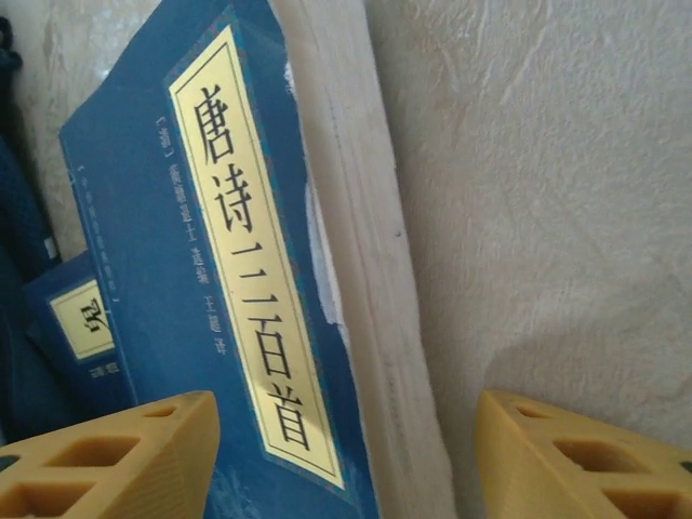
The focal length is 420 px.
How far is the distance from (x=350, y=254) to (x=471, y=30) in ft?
0.16

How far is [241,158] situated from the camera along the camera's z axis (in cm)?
8.2

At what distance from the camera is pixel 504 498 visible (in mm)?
77

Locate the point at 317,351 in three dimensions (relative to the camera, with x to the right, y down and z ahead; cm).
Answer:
(-0.6, 1.8, 8.0)

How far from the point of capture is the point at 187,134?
94mm

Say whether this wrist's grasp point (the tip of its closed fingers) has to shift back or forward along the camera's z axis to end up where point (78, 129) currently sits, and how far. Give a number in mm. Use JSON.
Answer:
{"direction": "forward", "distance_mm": 42}

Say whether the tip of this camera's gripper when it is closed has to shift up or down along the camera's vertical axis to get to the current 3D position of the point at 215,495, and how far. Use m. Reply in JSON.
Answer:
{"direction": "down", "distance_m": 0.038}

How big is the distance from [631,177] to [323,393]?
0.07 meters

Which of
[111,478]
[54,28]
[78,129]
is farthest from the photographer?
[54,28]

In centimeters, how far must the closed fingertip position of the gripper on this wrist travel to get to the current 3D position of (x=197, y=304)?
4.8

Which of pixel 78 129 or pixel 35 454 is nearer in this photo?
pixel 35 454

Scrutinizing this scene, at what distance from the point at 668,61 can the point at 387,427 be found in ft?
0.25

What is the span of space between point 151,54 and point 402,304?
0.08 m

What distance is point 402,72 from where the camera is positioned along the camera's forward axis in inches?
3.51

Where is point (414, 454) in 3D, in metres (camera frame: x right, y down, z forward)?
(0.014, 0.040, 0.086)

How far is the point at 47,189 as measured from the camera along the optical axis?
236 mm

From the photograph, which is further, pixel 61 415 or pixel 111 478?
pixel 61 415

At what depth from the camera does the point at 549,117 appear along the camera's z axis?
73mm

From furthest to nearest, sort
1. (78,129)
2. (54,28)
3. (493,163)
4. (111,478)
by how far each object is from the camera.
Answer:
(54,28) > (78,129) > (493,163) > (111,478)

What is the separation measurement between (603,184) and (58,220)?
259 mm

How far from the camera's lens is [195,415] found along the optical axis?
8.1 cm

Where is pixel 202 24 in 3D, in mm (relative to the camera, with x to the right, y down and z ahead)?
(-29, -46, 82)

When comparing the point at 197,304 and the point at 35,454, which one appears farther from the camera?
the point at 197,304

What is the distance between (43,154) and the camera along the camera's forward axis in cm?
23.1

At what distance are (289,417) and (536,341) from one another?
5.3 cm

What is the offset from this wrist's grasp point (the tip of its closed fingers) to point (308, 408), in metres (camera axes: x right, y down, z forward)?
(-0.009, -0.005, -0.008)

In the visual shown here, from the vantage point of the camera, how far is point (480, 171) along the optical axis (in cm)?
8.2
